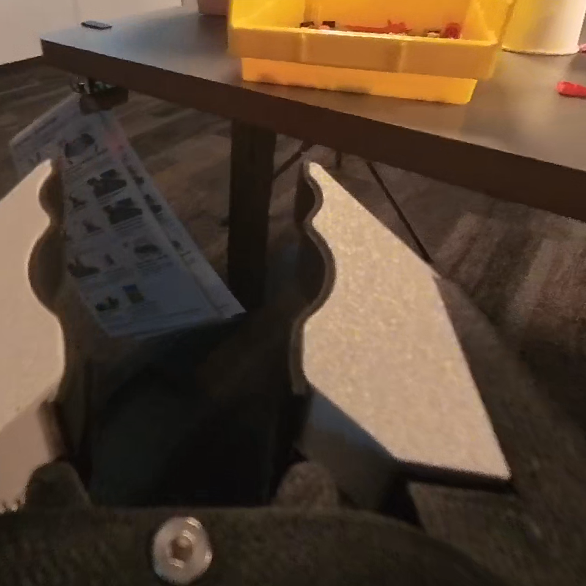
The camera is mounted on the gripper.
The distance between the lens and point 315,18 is 615 millimetres.
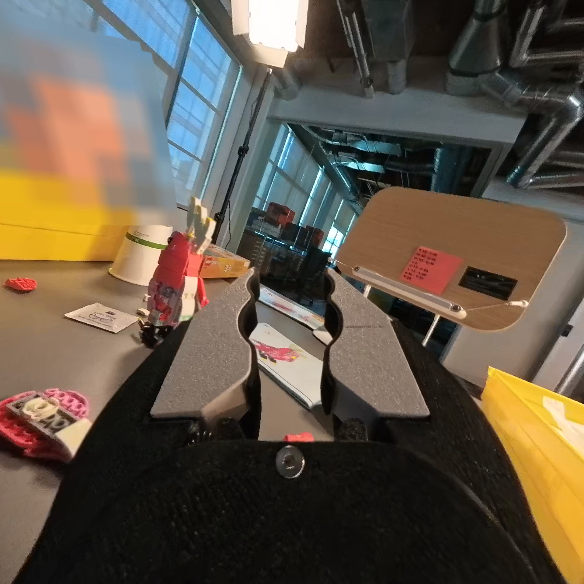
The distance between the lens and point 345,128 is 3047 millimetres.
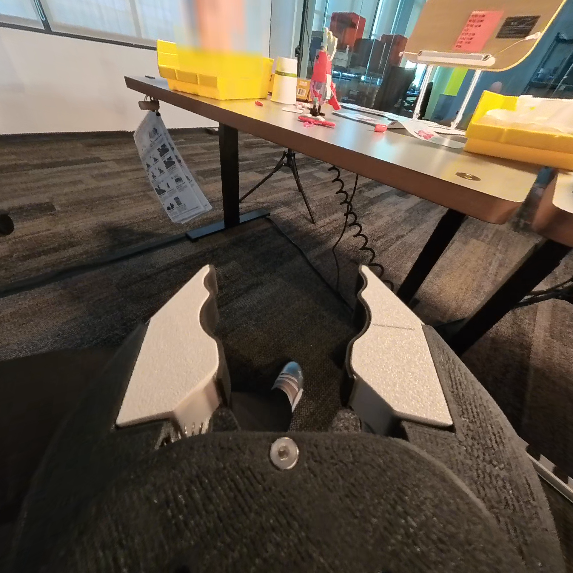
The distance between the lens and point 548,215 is 279 millimetres.
